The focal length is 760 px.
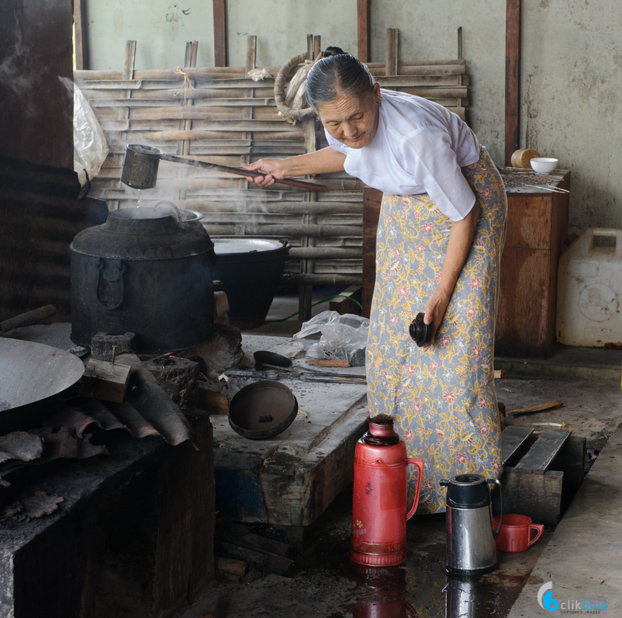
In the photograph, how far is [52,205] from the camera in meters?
4.36

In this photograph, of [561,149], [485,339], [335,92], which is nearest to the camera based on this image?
[335,92]

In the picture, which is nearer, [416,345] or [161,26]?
[416,345]

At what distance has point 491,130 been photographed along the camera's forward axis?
6793 millimetres

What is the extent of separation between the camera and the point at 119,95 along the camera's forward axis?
24.0 ft

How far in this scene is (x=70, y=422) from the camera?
2.15 meters

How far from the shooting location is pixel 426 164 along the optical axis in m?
2.71

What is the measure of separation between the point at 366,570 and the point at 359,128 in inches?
65.3

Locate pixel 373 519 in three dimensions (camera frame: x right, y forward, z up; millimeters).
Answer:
(236, 2902, -802)

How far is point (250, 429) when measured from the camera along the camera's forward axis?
3.44 metres

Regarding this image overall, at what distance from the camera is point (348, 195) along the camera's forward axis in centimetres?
705

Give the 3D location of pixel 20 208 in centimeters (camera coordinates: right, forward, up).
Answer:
(-158, 414, 55)

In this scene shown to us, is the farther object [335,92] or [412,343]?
[412,343]

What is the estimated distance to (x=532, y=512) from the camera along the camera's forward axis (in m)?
3.27

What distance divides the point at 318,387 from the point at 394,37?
401 cm

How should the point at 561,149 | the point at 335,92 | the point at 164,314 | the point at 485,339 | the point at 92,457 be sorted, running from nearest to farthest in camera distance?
the point at 92,457 < the point at 335,92 < the point at 485,339 < the point at 164,314 < the point at 561,149

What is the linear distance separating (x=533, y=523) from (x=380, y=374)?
91cm

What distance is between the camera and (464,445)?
3.14 metres

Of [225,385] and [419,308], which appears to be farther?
[225,385]

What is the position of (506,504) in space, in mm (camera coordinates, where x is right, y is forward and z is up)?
(844, 3299, -844)

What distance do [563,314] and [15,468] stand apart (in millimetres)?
4789

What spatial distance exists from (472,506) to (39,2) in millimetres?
3399

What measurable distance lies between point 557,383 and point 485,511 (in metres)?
2.82
